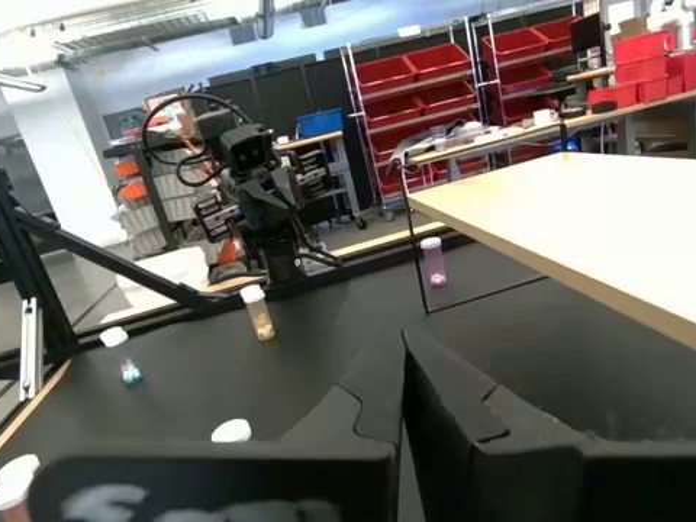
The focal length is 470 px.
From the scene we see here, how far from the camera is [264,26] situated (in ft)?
14.451

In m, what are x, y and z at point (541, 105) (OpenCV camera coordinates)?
(1.861, -1.500, 4.472)

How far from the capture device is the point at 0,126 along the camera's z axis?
14.765 feet

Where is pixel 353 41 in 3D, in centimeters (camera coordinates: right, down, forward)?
(4.7, -206.5, 439.6)

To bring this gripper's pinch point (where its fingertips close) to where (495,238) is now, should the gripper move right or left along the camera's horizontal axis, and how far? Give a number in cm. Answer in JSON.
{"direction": "right", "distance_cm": 8.8}

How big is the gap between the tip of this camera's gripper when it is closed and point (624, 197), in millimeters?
286

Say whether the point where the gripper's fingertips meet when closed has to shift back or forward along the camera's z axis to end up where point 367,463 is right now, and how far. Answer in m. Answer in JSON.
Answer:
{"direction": "back", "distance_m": 0.075}

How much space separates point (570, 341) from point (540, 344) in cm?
2.7

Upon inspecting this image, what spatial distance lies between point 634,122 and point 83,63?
4.792 metres

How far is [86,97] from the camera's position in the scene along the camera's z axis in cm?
453.6

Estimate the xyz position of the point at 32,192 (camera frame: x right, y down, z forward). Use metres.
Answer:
(-3.121, -0.682, 4.630)

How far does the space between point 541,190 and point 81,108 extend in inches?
203.62

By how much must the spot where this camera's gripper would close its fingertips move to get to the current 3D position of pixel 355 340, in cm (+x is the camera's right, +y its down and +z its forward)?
(-0.2, 7.2, 43.4)

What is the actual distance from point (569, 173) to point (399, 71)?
4.235 metres

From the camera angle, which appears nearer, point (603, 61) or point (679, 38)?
point (679, 38)

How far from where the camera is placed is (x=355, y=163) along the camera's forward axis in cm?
451.5

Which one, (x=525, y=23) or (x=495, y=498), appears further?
(x=525, y=23)

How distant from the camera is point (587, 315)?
1.537 feet

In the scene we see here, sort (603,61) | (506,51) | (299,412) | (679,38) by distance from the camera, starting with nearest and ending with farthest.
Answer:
(299,412), (679,38), (603,61), (506,51)

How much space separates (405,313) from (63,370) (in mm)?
498

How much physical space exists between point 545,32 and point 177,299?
4724mm

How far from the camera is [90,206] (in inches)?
186.66

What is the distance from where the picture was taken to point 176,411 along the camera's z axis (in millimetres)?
487

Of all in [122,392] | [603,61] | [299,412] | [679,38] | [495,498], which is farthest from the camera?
[603,61]

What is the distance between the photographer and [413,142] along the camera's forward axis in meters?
2.874

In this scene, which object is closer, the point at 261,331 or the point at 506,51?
the point at 261,331

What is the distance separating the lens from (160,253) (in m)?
2.662
